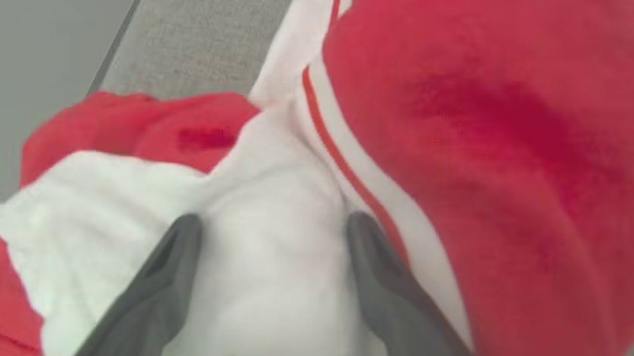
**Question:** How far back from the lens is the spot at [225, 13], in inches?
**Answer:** 6.9 in

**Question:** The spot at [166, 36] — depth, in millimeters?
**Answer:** 180 mm

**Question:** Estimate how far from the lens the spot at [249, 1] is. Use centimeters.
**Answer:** 17.5 cm

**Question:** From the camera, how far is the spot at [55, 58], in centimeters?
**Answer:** 39.5 cm

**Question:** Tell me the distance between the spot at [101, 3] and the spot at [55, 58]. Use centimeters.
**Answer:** 8.6 cm

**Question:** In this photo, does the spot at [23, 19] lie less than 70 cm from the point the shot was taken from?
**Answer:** Yes

